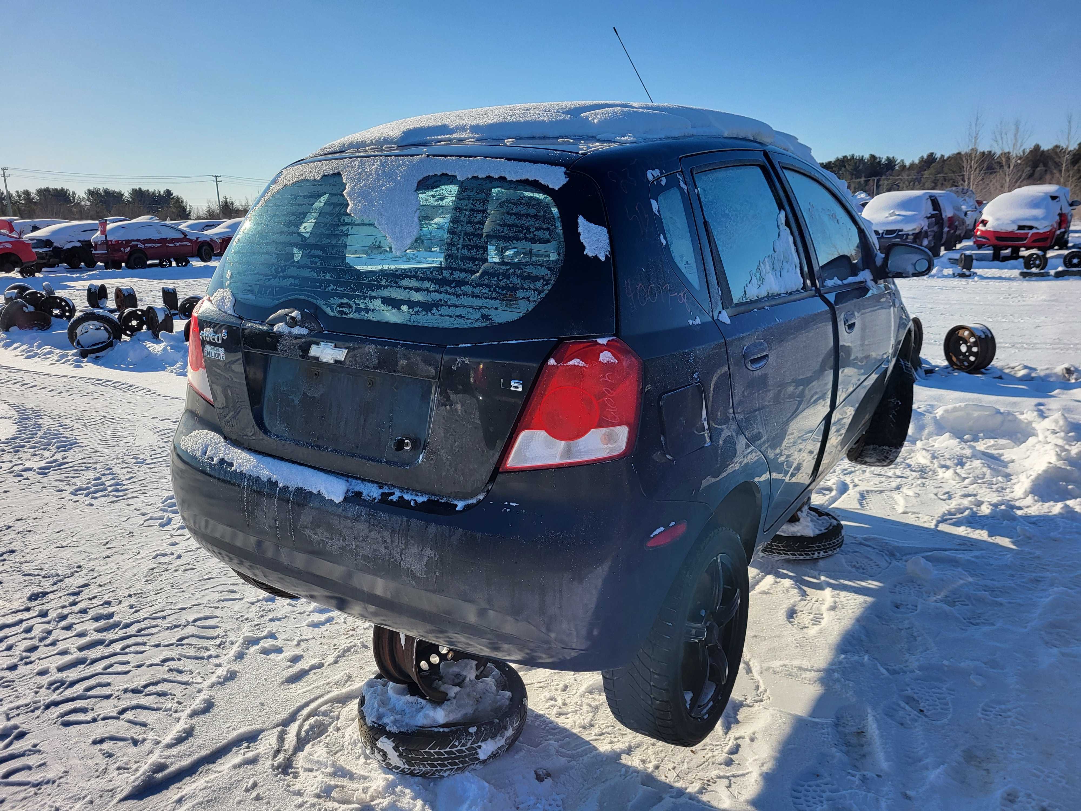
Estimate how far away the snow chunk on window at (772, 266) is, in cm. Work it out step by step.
Edges: (782, 210), (736, 302)
True size ≈ 39.7 cm
Size in the image = √((782 − 736)² + (302 − 210)²) = 103 px
Focal length ≈ 720 px
Distance from the camera = focal length × true size / size in the image = 720 × 39.7 / 103 = 277.5 cm
